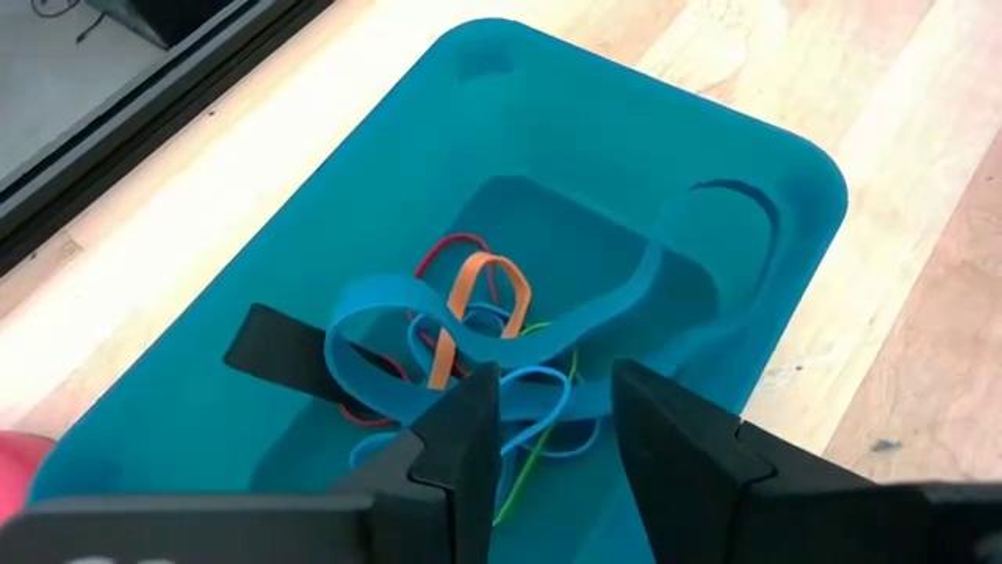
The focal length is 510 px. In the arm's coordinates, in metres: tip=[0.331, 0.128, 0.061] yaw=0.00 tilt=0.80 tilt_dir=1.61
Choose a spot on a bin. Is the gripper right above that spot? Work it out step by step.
Bin: pixel (468, 94)
Spot straight below the gripper: (547, 422)
Error right in the image ≈ -0.024 m
Error up in the image ≈ 0.107 m
Image right, in the arm's axes = (cos(yaw), sin(yaw)) = (cos(0.00), sin(0.00)) = (1.000, 0.000)
Image up, in the arm's axes = (-sin(yaw), cos(yaw)) = (0.000, 1.000)
Move = error right × image right + error up × image up = -0.024 × (1.000, 0.000) + 0.107 × (0.000, 1.000) = (-0.024, 0.107) m
Target = tip + move = (0.331, 0.128) + (-0.024, 0.107) = (0.307, 0.235) m
Length of the move = √((-0.024)² + 0.107²) = 0.110 m
Lined up (within 0.02 m)? 0.110 ≥ 0.02, so no
